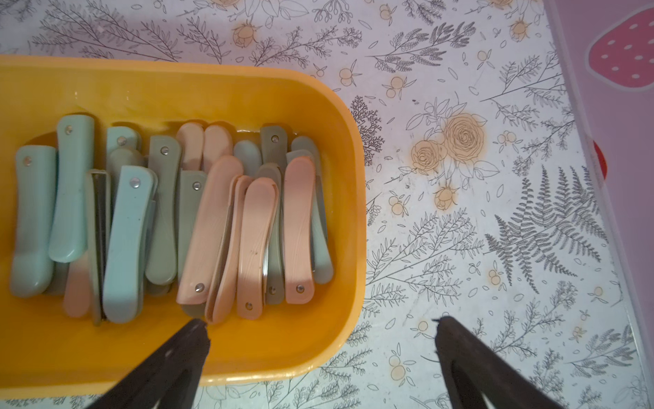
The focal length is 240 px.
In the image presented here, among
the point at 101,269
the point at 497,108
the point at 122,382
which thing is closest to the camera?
the point at 122,382

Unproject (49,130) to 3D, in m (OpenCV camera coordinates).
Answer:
(-0.221, -0.055, 0.181)

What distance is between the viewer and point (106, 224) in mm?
171

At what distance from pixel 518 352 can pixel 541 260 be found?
0.081 meters

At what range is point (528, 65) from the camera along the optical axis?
235 millimetres

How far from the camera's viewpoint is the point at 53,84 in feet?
0.474

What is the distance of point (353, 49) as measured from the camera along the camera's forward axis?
216mm

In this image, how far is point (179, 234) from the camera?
0.600 ft

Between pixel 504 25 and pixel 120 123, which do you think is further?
pixel 504 25

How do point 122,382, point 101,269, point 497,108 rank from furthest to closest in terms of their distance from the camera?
point 497,108
point 101,269
point 122,382

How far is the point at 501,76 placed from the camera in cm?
23.1

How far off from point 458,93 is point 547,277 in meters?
0.181

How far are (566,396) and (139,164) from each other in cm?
41.7

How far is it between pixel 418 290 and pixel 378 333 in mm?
49

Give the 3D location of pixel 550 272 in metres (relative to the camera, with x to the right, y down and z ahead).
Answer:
(0.208, 0.059, 0.226)

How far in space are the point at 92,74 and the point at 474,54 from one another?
0.304m

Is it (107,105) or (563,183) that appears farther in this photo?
(563,183)

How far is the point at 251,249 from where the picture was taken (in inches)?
6.87

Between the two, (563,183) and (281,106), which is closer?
(281,106)

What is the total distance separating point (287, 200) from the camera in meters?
0.179

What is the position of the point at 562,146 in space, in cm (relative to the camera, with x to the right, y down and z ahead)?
(22.8, -5.3, 23.4)

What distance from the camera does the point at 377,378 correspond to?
0.205 meters

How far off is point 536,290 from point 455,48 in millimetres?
224
